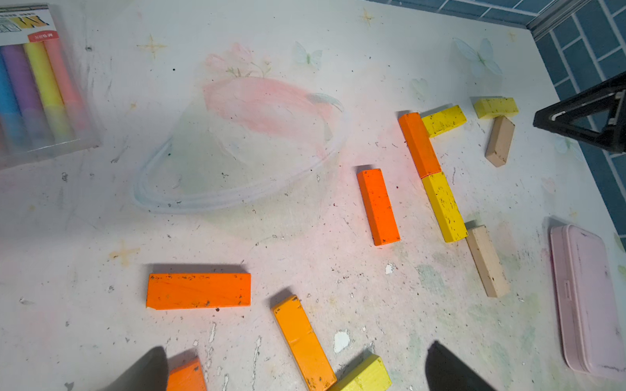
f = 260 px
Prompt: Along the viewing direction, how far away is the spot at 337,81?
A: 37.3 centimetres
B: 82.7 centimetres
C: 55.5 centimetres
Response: A: 37.3 centimetres

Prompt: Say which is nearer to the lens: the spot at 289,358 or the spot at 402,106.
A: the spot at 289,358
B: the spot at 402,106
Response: A: the spot at 289,358

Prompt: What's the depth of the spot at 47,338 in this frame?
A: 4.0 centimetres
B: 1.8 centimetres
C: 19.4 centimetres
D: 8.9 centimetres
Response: C: 19.4 centimetres

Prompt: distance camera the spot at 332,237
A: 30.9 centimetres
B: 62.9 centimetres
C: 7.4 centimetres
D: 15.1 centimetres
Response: A: 30.9 centimetres

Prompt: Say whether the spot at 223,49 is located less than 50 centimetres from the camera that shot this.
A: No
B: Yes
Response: B: Yes

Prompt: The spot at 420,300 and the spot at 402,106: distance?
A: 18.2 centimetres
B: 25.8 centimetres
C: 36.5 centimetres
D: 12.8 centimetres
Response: B: 25.8 centimetres

